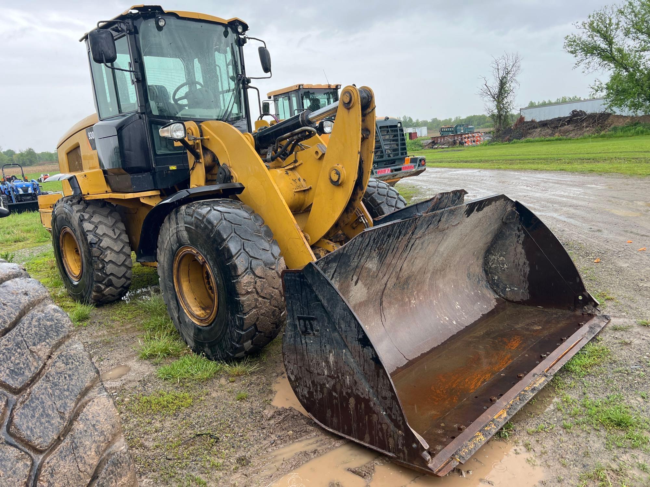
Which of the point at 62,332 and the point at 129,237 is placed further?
the point at 129,237

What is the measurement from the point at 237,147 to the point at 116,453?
8.83 ft

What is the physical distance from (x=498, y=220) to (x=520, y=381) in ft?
5.48

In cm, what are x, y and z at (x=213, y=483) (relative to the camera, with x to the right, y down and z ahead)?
(-57, 122, 236)

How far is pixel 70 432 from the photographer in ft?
4.72

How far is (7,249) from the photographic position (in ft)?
32.4

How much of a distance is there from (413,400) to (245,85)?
12.3 feet

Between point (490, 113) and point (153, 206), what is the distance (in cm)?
4192

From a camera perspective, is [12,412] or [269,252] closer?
[12,412]

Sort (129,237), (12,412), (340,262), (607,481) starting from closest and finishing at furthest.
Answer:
(12,412) < (607,481) < (340,262) < (129,237)

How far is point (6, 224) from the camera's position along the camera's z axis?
44.9ft

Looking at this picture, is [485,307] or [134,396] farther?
[485,307]

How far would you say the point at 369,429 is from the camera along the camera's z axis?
2.44 meters

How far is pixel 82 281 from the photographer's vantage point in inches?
210

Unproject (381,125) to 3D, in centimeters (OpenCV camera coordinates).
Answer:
(144, -303, 1185)

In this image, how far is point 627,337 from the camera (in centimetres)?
353

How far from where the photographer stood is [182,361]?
143 inches

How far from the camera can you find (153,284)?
6145 mm

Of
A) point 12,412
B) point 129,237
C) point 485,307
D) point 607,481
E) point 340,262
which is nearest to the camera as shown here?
point 12,412

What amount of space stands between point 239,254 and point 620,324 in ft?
10.1

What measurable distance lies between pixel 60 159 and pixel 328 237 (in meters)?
4.62

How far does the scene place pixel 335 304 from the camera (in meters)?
2.53

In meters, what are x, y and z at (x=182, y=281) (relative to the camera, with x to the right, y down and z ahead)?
(-1.20, 0.32, 3.92)
